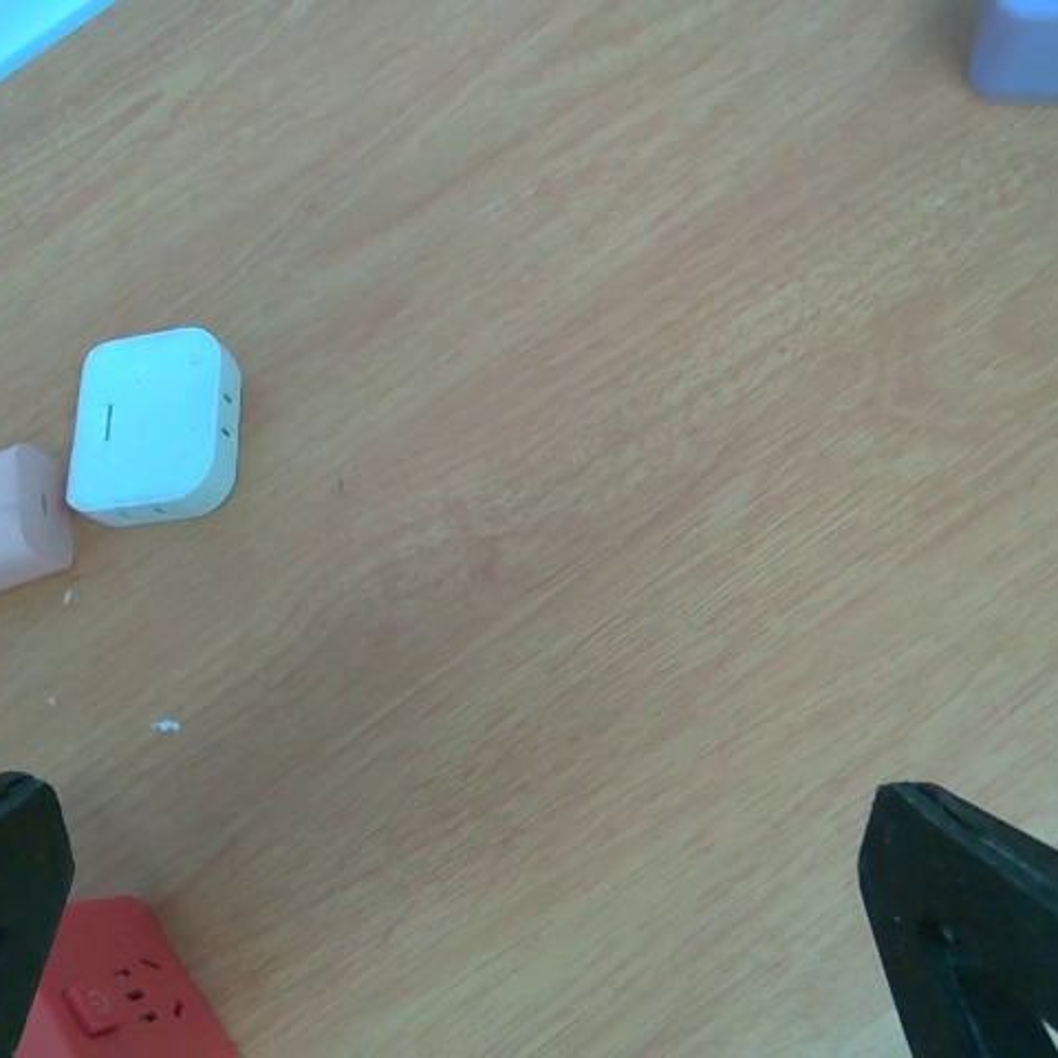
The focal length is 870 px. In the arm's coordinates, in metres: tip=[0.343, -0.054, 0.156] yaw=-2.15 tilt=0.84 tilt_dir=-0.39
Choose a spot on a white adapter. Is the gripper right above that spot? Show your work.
White adapter: pixel (162, 395)
Spot straight below the gripper: (580, 847)
Error right in the image ≈ -0.133 m
Error up in the image ≈ 0.139 m
Image right, in the arm's axes = (cos(yaw), sin(yaw)) = (cos(-2.15), sin(-2.15)) = (-0.547, -0.837)
Image up, in the arm's axes = (-sin(yaw), cos(yaw)) = (0.837, -0.547)
Move = error right · image right + error up · image up = -0.133 · (-0.547, -0.837) + 0.139 · (0.837, -0.547) = (0.189, 0.035) m
New position = tip + move = (0.343, -0.054) + (0.189, 0.035) = (0.532, -0.019) m
Distance to move = √(0.189² + 0.035²) = 0.192 m
Lined up (within 0.02 m)? 0.192 ≥ 0.02, so no
